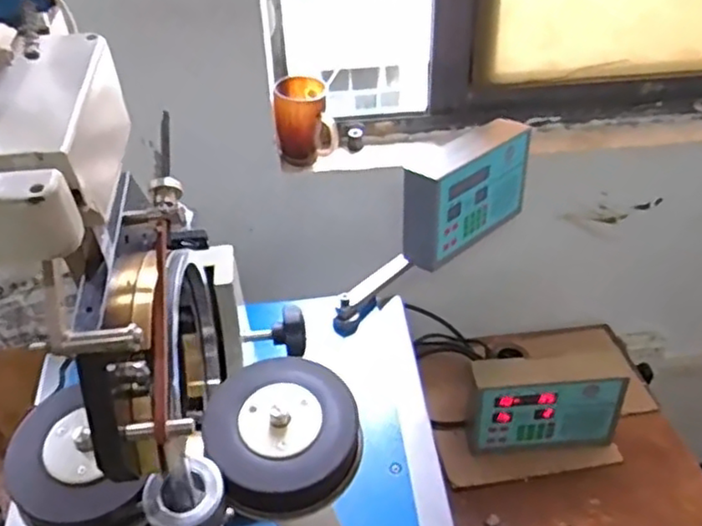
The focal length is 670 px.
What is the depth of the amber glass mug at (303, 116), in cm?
102.0
